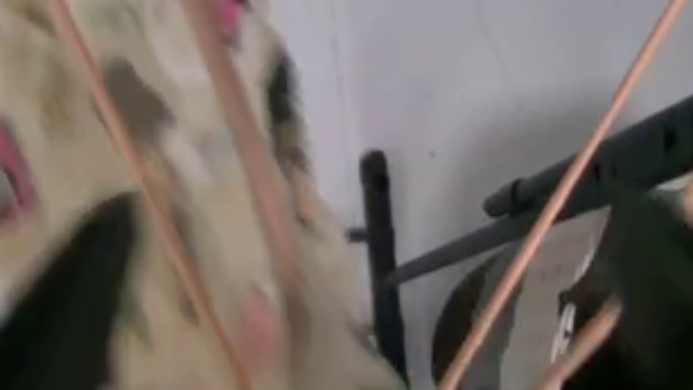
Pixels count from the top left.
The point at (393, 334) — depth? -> 1.109 meters.
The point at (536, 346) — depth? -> 0.743 meters.
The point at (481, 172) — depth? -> 1.217 meters.
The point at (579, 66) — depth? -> 1.296 meters.
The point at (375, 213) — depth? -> 1.135 meters.
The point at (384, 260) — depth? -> 1.123 meters.
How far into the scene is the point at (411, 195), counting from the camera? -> 1.179 meters.
